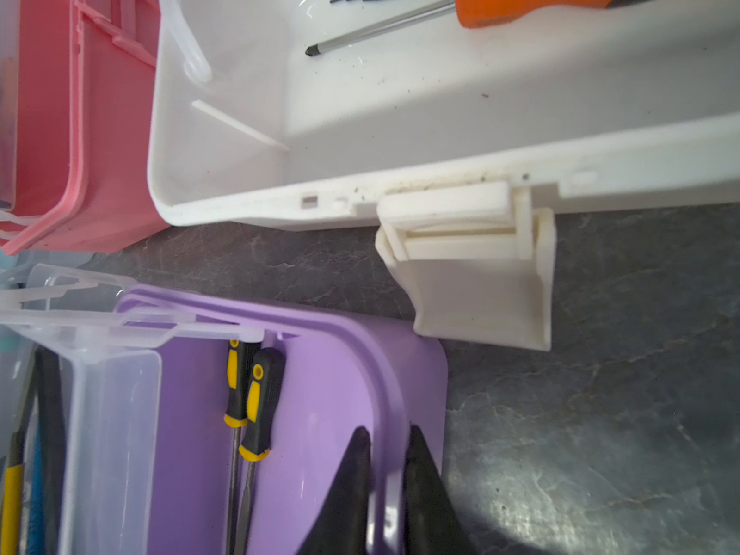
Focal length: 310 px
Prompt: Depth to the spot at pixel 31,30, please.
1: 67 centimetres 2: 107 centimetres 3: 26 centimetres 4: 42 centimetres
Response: 3

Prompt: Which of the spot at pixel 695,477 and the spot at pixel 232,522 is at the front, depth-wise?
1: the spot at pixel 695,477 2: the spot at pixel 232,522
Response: 1

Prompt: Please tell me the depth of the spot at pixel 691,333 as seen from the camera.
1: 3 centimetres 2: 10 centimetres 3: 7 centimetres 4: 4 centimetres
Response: 2

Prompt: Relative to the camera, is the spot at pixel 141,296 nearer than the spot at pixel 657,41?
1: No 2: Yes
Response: 1

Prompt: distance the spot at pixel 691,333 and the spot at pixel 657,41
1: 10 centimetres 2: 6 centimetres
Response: 1

